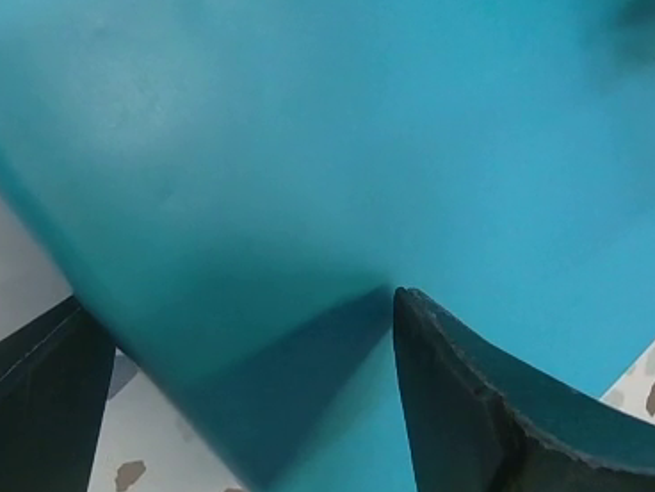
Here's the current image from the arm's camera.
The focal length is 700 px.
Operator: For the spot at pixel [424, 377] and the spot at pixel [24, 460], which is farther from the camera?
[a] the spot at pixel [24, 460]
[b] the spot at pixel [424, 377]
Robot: b
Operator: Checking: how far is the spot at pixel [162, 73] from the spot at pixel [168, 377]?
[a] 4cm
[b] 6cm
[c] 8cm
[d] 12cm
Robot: b
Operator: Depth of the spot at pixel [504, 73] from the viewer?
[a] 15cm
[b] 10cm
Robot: a
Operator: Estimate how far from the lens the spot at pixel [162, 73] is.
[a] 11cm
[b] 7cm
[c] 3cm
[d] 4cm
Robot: a
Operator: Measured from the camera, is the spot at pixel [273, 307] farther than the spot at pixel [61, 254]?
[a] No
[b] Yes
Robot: b
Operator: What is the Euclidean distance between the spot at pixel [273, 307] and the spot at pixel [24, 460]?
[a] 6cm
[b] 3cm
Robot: a
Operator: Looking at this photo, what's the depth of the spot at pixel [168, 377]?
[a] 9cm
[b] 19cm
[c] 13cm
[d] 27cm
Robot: c
